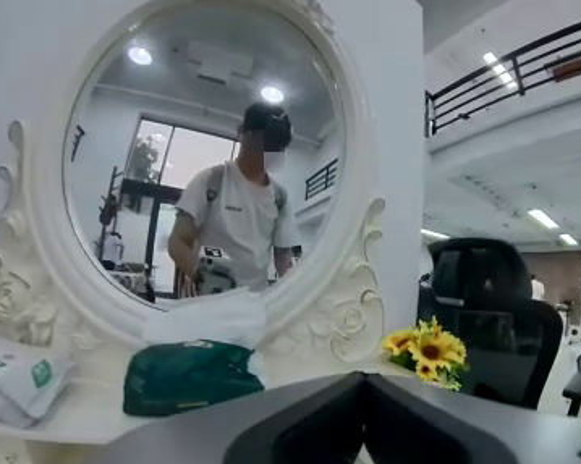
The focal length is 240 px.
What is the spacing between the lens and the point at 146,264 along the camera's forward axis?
344 millimetres

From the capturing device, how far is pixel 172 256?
1.173 feet

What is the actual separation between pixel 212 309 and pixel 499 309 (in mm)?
582

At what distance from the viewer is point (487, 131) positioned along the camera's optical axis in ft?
6.396

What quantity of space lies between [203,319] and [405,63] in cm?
76.0

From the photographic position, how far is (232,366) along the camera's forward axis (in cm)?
26.3

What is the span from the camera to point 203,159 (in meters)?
0.396

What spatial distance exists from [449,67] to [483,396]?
5560 millimetres

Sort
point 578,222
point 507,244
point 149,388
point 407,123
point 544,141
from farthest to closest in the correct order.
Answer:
point 578,222 → point 544,141 → point 407,123 → point 507,244 → point 149,388

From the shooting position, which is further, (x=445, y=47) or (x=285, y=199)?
(x=445, y=47)

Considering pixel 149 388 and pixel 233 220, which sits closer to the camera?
pixel 149 388

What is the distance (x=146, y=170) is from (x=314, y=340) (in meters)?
0.369

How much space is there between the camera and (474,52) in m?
3.229

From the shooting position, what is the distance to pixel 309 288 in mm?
371

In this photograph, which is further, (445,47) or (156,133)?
(445,47)

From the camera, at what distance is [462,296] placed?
1.572 ft

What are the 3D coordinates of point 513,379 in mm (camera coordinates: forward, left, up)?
(367, -524, -362)

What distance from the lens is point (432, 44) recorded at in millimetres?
3135

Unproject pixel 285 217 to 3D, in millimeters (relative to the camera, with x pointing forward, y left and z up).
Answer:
(420, 9, 25)

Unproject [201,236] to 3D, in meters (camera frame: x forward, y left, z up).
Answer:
(0.377, 0.134, -0.006)

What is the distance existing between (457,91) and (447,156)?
3.980 ft

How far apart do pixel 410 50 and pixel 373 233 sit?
606 millimetres

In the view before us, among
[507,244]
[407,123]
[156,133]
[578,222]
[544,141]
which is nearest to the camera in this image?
[156,133]
